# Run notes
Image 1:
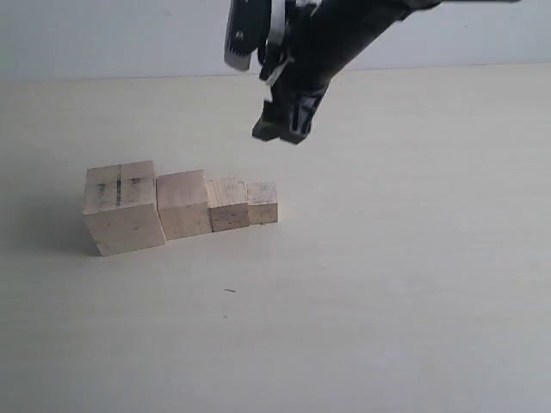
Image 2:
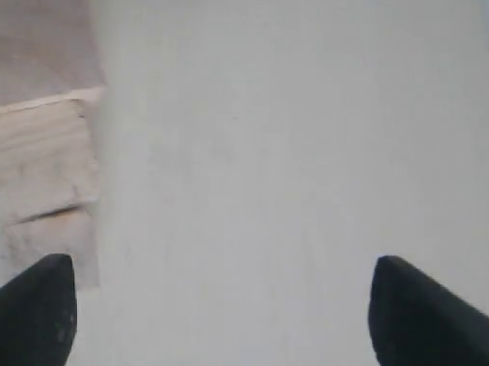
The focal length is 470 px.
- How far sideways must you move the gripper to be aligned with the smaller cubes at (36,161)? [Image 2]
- left 8.4 cm
